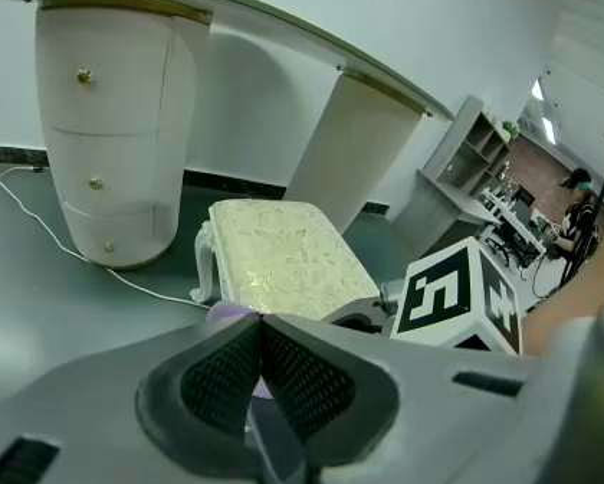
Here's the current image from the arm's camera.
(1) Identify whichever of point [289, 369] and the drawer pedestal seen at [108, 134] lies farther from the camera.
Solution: drawer pedestal seen at [108, 134]
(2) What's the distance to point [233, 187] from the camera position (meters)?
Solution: 1.064
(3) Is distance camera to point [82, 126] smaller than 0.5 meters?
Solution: yes
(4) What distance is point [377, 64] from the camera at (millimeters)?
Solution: 348
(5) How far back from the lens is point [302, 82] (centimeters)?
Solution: 77.6
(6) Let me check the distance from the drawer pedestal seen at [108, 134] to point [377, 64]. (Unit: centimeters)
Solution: 54.5
